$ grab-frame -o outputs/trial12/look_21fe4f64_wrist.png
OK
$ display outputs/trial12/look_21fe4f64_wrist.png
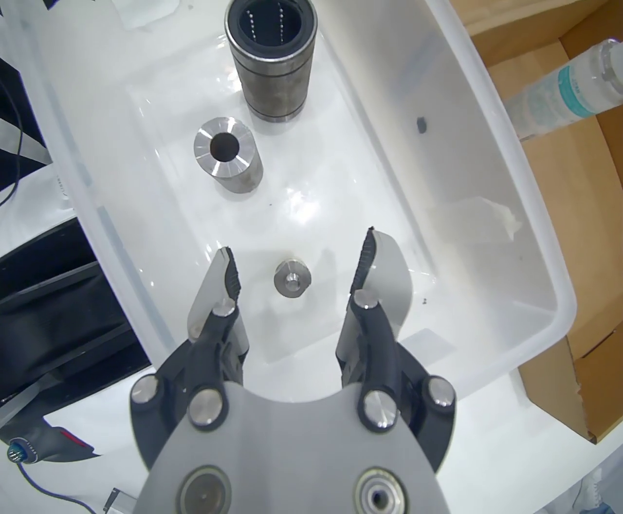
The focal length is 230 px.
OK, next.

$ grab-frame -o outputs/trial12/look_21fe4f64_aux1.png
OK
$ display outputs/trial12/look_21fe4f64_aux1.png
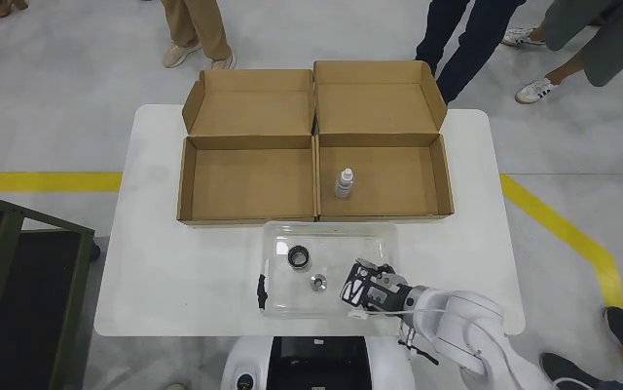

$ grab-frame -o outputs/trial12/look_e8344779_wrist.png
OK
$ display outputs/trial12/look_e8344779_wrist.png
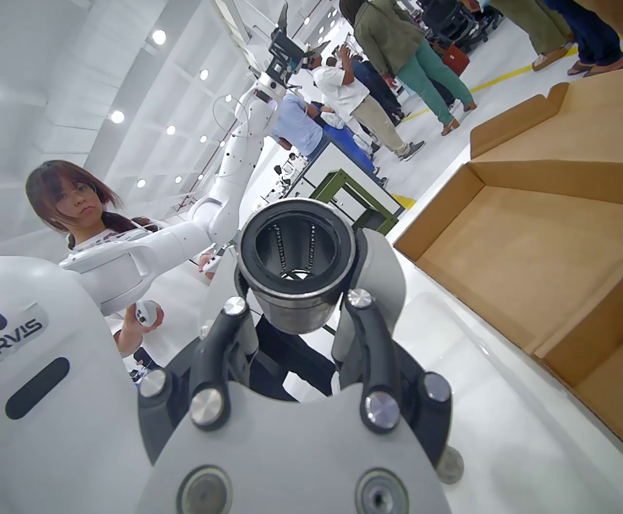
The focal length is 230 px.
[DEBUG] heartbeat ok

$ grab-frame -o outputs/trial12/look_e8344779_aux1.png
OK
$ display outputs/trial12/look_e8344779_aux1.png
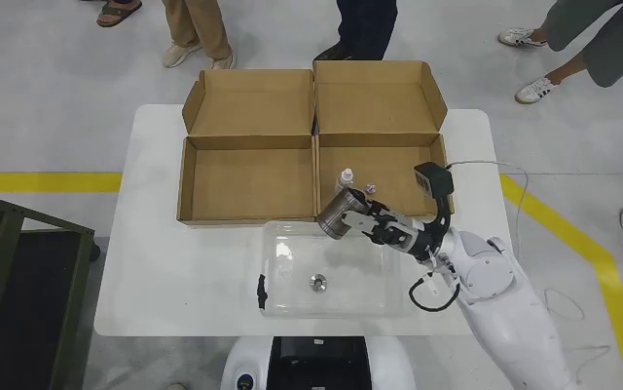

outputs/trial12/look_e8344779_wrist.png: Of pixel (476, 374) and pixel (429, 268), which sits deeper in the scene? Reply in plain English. Pixel (429, 268) is further.
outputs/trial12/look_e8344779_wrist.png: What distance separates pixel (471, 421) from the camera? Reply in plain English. Its depth is about 242 mm.
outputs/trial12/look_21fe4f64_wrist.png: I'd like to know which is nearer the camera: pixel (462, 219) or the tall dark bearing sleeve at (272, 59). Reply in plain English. It looks like the tall dark bearing sleeve at (272, 59) is nearer.
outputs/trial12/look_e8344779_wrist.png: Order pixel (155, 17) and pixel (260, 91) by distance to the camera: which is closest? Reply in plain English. Pretty sure it's pixel (260, 91).
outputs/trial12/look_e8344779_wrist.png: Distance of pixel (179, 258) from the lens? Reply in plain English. About 536 mm from the camera.
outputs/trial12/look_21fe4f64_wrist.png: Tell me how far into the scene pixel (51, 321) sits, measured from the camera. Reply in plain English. Its depth is about 443 mm.
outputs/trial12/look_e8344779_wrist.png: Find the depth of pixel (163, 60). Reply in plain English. Its depth is about 3035 mm.
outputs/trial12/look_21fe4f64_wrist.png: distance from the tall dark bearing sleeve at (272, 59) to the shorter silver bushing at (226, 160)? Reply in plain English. Looks like 62 mm.
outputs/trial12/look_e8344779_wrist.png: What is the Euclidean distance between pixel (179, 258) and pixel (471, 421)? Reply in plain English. It comes to 587 mm.
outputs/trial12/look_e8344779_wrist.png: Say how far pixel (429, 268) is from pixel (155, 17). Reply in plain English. Roughly 3915 mm in a straight line.
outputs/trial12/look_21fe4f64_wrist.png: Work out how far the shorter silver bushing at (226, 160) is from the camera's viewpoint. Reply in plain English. Somewhere near 145 mm.
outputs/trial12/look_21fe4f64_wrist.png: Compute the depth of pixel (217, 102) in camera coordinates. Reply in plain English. 189 mm, roughly.
